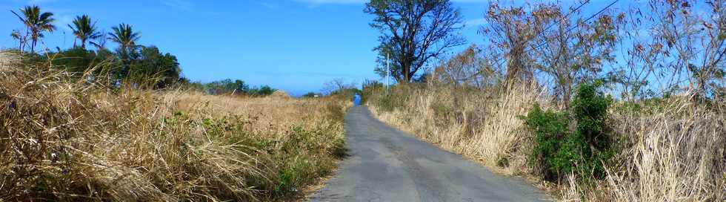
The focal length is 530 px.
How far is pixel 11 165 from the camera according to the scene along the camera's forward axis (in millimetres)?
3811

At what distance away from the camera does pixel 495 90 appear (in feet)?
40.3

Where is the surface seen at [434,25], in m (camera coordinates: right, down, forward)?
(5.96, -6.27, 44.38)

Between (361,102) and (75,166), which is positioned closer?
(75,166)

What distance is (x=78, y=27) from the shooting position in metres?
40.2

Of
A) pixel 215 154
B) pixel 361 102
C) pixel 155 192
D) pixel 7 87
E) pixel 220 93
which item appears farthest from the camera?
pixel 361 102

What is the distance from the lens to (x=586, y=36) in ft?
28.9

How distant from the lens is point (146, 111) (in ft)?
18.5

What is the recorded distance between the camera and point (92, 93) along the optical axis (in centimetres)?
513

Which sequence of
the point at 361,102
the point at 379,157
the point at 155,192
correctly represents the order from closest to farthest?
the point at 155,192 → the point at 379,157 → the point at 361,102

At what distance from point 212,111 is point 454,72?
8687 millimetres

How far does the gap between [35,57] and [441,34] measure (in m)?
40.6

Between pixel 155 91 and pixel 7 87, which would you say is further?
pixel 155 91

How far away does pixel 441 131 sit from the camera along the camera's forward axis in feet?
48.3

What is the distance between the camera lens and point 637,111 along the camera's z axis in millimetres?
7188

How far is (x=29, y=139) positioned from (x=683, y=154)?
6.53 m

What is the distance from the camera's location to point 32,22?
4.99m

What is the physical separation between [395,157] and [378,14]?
113 ft

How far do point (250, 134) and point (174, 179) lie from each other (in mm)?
3275

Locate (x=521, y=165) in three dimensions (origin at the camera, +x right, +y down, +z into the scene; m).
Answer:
(2.75, 1.12, 9.22)

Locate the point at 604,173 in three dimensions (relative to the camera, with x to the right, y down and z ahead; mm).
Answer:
(3150, 941, 6926)

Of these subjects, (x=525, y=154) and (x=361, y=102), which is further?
(x=361, y=102)

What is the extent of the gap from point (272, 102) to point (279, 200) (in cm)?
1841
